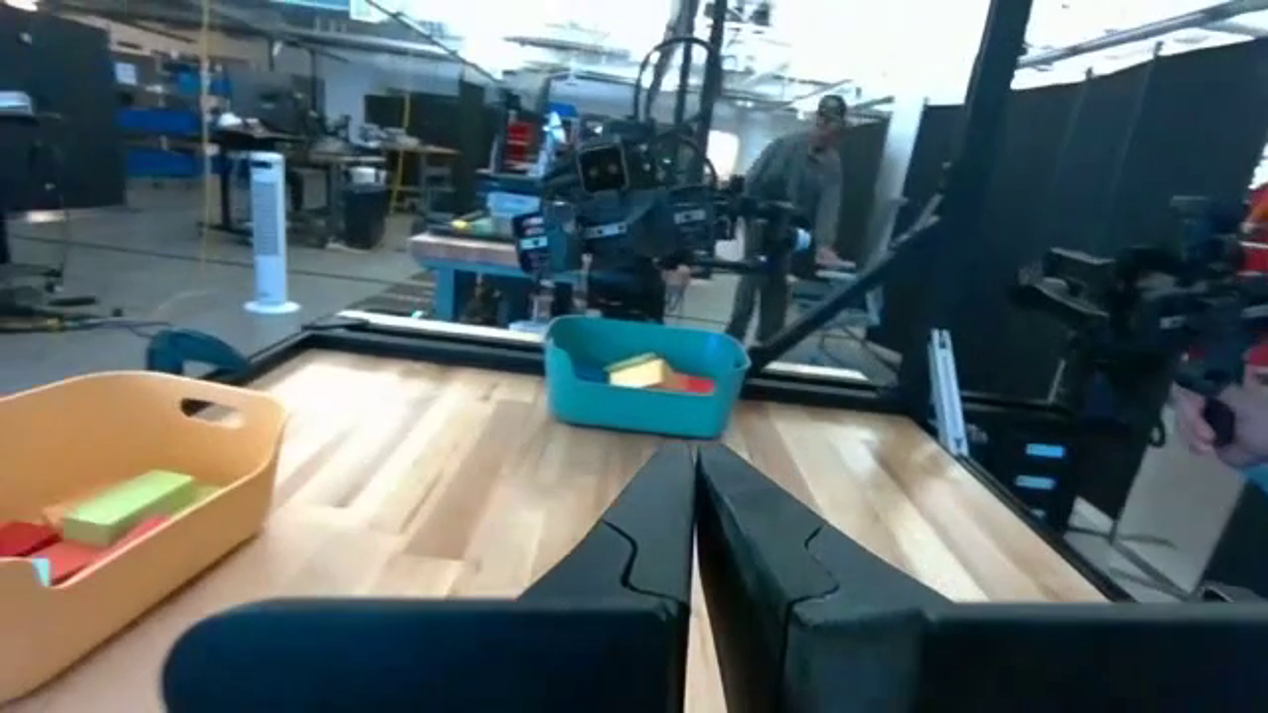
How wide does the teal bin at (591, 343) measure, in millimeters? 186 mm
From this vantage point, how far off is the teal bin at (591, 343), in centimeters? 72.5 cm
